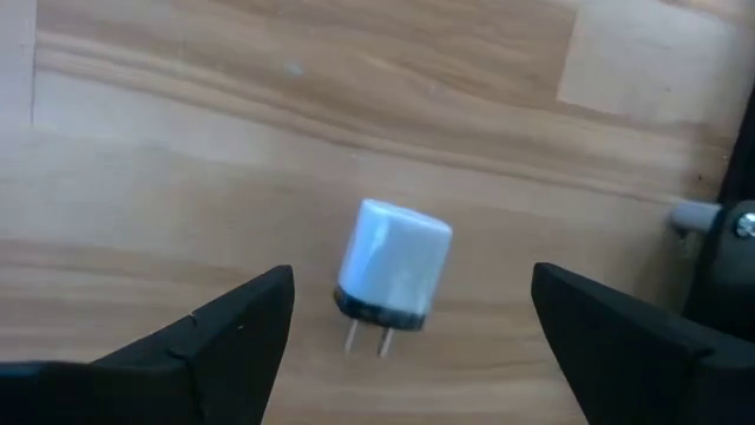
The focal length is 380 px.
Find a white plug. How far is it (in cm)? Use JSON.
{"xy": [392, 274], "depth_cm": 11.8}
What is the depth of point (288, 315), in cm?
10.0
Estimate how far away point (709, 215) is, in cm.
16.1
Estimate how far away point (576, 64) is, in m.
0.150
